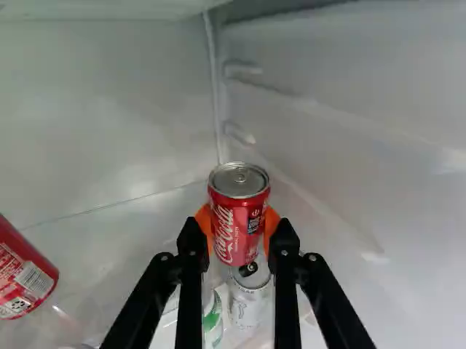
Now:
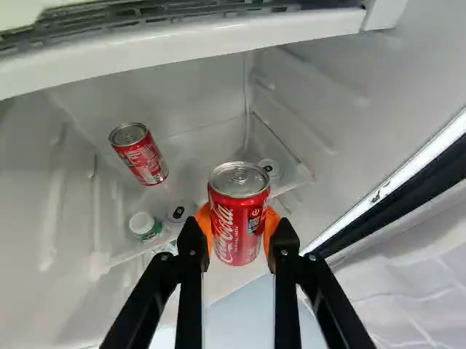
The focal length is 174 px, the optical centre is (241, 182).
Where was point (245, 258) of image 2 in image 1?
moved
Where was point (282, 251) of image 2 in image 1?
on the gripper
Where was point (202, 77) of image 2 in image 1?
[154, 127]
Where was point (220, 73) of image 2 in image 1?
[182, 124]
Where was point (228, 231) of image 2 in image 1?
moved
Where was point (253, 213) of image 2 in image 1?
moved
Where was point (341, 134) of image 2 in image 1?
[396, 224]
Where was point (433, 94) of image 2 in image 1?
out of view
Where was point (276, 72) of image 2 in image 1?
[255, 119]
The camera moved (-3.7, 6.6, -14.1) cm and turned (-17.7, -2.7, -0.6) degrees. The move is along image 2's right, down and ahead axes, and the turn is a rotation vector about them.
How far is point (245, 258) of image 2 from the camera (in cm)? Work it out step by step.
Same point in image 1: it moved, so can't triangulate
Depth by eye ~ 17.5 cm
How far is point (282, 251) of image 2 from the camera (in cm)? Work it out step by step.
Same point in image 1: it moves with the camera, so can't triangulate
Depth by eye ~ 12.8 cm
